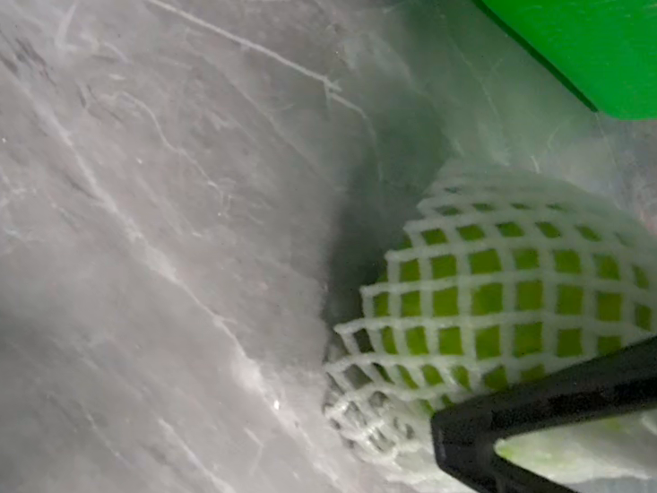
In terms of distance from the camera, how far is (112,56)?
0.477ft

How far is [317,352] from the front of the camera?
197mm

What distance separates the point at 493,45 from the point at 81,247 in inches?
9.79

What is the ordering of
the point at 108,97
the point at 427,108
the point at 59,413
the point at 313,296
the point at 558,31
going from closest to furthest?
the point at 59,413 → the point at 108,97 → the point at 313,296 → the point at 427,108 → the point at 558,31

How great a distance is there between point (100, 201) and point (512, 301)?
0.110m

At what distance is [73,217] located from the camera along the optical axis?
0.428ft

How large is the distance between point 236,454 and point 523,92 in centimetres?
25.0

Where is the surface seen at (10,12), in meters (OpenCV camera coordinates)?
(-0.071, -0.050, 0.123)

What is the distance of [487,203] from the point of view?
0.644 feet

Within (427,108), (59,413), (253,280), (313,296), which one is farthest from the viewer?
(427,108)

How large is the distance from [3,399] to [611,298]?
0.152m

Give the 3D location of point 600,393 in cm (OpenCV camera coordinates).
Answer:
(5.4, 3.0, 15.2)

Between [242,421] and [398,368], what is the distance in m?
0.048

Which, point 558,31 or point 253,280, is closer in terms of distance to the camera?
point 253,280

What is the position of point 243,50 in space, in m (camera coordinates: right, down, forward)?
(-0.027, -0.055, 0.185)

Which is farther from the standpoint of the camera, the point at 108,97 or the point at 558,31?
the point at 558,31

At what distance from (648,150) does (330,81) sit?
1.172 ft

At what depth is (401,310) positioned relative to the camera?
0.619 ft

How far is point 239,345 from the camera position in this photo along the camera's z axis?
0.170 meters

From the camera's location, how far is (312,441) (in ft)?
0.624

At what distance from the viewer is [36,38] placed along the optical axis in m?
0.128

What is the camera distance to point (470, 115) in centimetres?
29.9

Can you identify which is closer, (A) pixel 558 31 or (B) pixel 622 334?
(B) pixel 622 334
